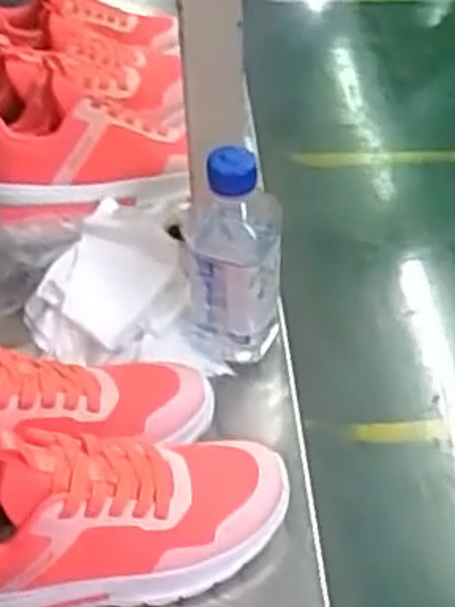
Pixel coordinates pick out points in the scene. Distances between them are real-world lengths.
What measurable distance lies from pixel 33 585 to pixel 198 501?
0.338 feet

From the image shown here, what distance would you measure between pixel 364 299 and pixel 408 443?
154 millimetres

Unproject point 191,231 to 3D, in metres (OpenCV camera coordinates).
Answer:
(-0.023, -0.047, 0.625)

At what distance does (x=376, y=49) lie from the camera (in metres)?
1.055

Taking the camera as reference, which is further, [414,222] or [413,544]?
[414,222]

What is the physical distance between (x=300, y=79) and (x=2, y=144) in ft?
1.531

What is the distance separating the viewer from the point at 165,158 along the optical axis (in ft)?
2.443

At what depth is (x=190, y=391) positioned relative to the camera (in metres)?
0.594

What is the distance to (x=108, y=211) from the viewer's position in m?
0.716

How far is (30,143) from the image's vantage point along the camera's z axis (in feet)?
2.350

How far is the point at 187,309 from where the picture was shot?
693mm

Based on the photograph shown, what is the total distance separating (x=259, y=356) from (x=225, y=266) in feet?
0.293

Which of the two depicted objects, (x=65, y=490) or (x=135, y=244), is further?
(x=135, y=244)

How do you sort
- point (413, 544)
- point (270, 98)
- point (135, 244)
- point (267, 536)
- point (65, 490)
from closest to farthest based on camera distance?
point (65, 490) → point (267, 536) → point (413, 544) → point (135, 244) → point (270, 98)

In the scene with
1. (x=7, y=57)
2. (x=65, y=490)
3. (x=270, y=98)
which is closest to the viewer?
(x=65, y=490)

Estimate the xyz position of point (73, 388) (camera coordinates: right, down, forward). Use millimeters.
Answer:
(-94, 53, 567)

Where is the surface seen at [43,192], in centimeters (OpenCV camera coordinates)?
(-13.5, -8.0, 71.0)

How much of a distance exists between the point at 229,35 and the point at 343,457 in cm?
29.3

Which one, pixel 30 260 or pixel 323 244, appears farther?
pixel 323 244

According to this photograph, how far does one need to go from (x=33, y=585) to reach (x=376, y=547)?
0.746ft

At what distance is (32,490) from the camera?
479 mm

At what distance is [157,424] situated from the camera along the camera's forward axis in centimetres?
58.1

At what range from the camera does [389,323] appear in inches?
29.25
